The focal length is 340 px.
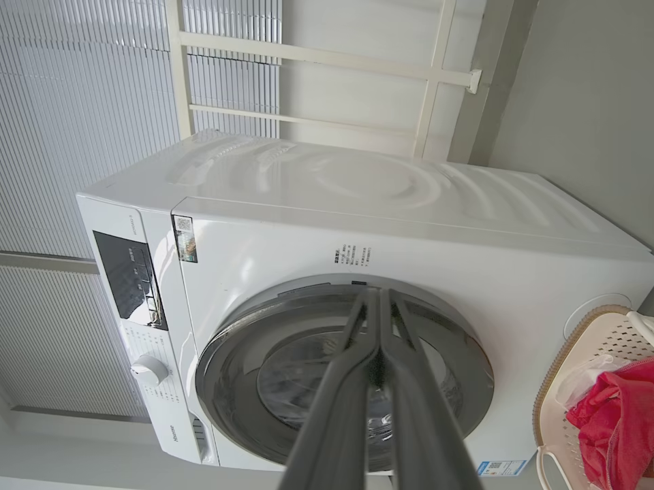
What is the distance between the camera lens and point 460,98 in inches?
50.93

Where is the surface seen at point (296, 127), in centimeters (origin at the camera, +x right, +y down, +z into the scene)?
(-12.1, -46.5, 139.7)

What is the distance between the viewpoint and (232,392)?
556 millimetres

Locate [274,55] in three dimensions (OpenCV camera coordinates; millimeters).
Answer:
(-180, -656, 1236)

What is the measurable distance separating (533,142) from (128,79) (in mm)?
1472

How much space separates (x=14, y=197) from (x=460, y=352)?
2028mm

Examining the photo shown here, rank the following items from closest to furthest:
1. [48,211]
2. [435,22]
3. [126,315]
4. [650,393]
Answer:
1. [650,393]
2. [126,315]
3. [435,22]
4. [48,211]

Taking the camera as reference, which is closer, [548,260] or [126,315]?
[548,260]

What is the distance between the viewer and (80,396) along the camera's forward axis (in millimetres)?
2093

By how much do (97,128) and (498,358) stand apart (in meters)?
1.706

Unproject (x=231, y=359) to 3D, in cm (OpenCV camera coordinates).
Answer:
(-14.6, 17.6, 51.5)

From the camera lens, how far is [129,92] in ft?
4.696

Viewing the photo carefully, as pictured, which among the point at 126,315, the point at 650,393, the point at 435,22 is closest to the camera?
the point at 650,393

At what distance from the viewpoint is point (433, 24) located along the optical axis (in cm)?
120.6

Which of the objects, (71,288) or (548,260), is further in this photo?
(71,288)

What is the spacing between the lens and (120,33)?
134.2cm

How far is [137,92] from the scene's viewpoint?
1.431m

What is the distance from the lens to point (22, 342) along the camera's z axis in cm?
196.0

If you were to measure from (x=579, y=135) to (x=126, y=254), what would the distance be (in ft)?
2.946

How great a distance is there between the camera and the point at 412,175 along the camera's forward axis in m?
0.715

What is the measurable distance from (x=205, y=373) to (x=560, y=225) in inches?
24.25

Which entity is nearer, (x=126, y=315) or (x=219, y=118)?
(x=126, y=315)

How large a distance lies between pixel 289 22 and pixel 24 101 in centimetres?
111.5
